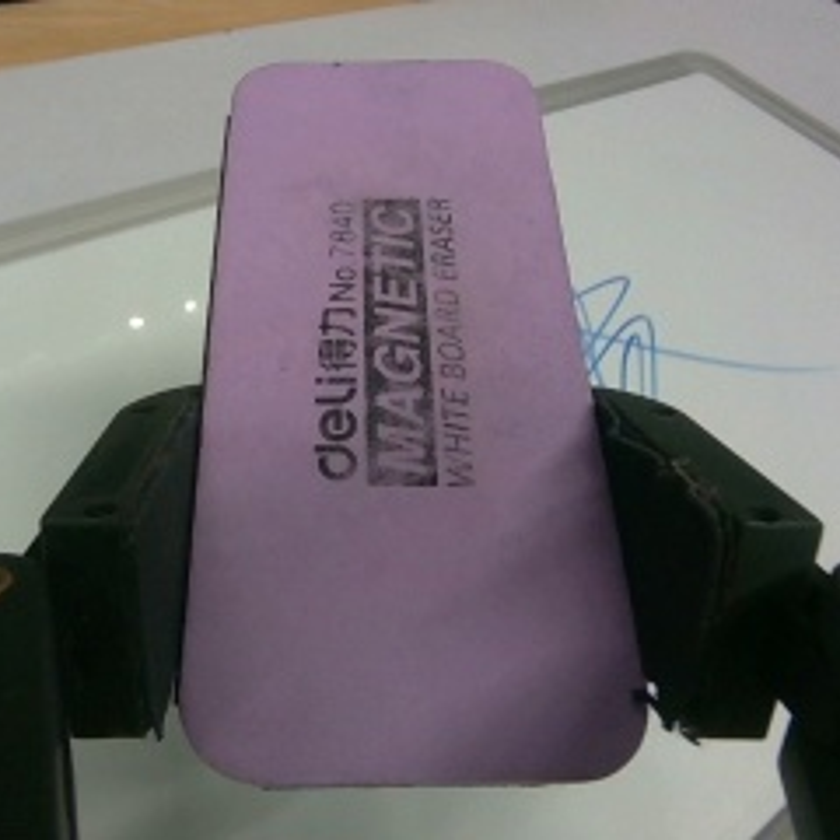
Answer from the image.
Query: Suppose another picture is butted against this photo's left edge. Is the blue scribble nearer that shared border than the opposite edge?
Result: No
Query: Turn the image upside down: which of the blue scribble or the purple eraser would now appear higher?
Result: The purple eraser
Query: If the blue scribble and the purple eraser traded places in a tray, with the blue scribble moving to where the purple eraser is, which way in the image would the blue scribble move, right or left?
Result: Left
